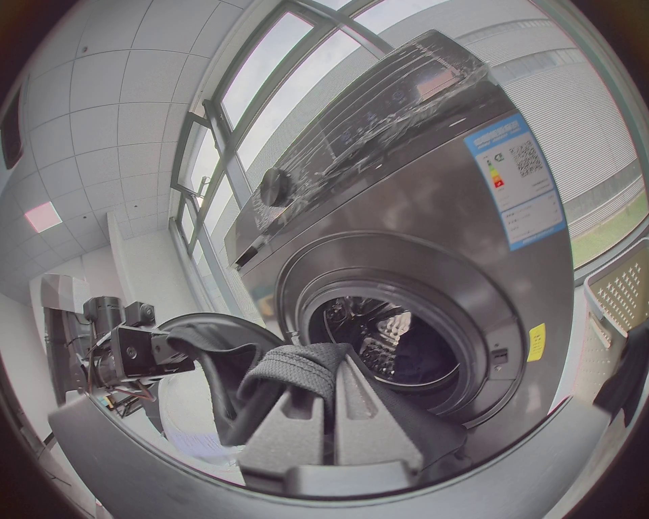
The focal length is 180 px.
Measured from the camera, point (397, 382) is 0.350 m away.
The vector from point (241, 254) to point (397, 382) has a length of 0.472 m.
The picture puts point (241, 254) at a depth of 0.369 m.
